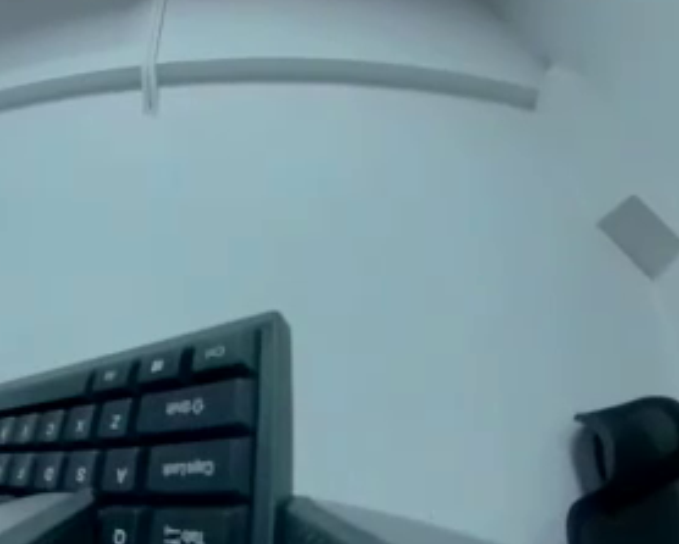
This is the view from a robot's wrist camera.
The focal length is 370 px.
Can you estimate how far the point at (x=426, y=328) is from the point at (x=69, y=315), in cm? 69.8
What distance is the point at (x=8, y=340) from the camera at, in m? 0.497
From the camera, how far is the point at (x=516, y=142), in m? 1.183
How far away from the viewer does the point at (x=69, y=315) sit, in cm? 56.1
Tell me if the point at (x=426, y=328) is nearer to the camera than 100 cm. Yes
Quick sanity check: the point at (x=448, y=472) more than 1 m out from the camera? No
